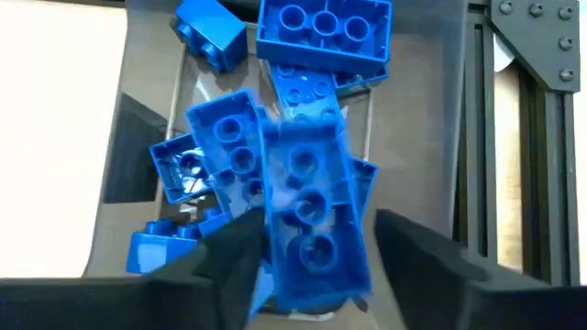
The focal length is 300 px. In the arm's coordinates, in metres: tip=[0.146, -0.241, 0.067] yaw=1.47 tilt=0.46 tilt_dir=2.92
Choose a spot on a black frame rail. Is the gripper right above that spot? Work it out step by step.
Black frame rail: pixel (535, 24)
Going straight down, the gripper lands at: (323, 216)
Error right in the picture ≈ 0.131 m
Error up in the picture ≈ 0.107 m
Picture right, in the arm's axes = (cos(yaw), sin(yaw)) = (cos(1.47), sin(1.47)) = (0.101, 0.995)
Picture up, in the arm's axes = (-sin(yaw), cos(yaw)) = (-0.995, 0.101)
Move = error right × picture right + error up × picture up = 0.131 × (0.101, 0.995) + 0.107 × (-0.995, 0.101) = (-0.093, 0.141) m
Goal = tip + move = (0.146, -0.241) + (-0.093, 0.141) = (0.053, -0.100) m
Distance to move = √((-0.093)² + 0.141²) = 0.169 m
Lined up (within 0.02 m)? 0.169 ≥ 0.02, so no
